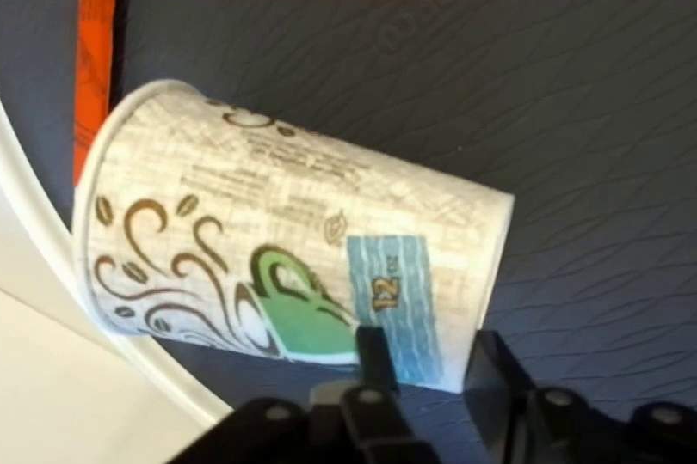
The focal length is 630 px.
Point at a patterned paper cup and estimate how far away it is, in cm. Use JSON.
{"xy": [268, 236], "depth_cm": 15.6}
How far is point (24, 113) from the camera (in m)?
0.29
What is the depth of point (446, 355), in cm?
16.1
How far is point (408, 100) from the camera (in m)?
0.20
